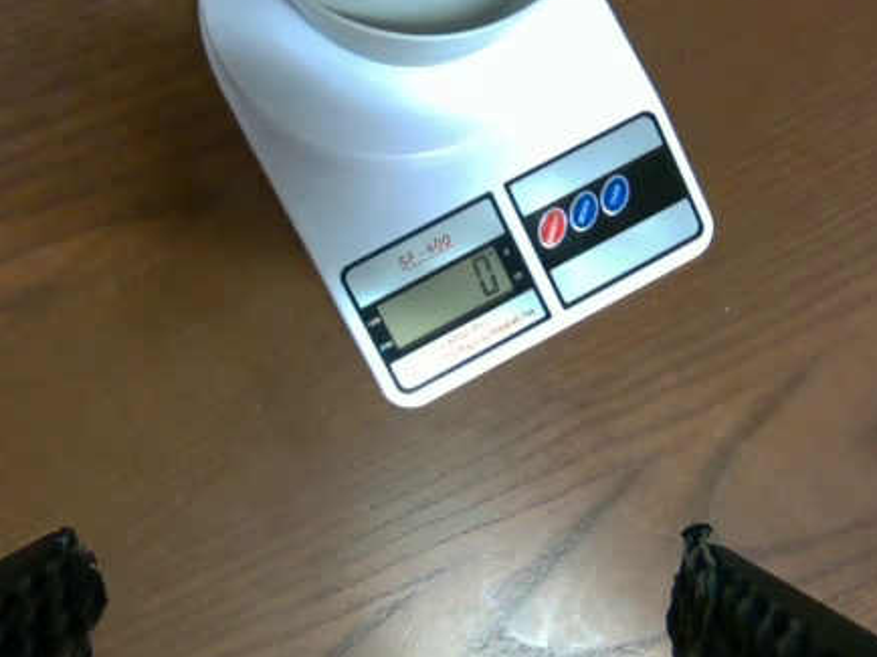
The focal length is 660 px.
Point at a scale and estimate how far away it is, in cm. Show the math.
Location: (481, 178)
Edges: (284, 209), (622, 30)
Apparent size = √((622 - 284)² + (209 - 30)²) = 382 px
Physical size ≈ 15.2 cm
Distance = focal length · physical size / apparent size = 660 · 15.2 / 382 = 26.3 cm
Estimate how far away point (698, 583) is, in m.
0.097
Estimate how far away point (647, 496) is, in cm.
27.7
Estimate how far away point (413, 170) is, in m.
0.254
